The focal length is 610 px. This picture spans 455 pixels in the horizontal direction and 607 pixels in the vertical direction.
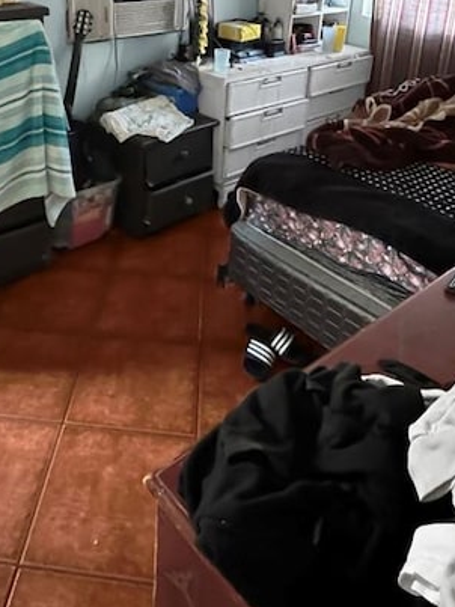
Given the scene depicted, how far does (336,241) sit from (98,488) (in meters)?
1.11

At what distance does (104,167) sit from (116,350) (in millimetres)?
1016

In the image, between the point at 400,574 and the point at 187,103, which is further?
the point at 187,103

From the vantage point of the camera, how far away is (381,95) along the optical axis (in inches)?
115

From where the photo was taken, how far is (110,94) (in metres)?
3.13

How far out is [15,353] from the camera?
2.31m

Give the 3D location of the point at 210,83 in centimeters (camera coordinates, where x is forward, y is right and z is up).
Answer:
(310, -9, 116)

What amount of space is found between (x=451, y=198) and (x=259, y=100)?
1.43 m

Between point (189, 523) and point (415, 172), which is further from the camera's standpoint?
point (415, 172)

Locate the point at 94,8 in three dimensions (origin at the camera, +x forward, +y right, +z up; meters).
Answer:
(2.79, -0.66, 1.46)

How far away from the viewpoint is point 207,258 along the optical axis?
2.99 meters

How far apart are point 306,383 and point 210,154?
2377 millimetres

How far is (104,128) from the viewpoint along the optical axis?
287 centimetres

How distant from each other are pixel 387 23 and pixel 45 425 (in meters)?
3.12

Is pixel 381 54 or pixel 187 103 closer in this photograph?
pixel 187 103

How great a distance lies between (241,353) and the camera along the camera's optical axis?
8.02 feet

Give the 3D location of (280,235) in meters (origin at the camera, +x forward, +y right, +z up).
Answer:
(2.37, 0.20, 0.27)

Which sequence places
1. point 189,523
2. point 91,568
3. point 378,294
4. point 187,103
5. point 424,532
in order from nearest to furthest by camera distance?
point 424,532, point 189,523, point 91,568, point 378,294, point 187,103

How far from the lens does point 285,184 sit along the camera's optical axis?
7.47 ft

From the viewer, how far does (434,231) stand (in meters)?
1.99

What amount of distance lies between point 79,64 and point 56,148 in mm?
722

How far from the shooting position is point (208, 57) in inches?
131

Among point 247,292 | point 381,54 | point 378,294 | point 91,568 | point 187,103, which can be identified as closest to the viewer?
point 91,568
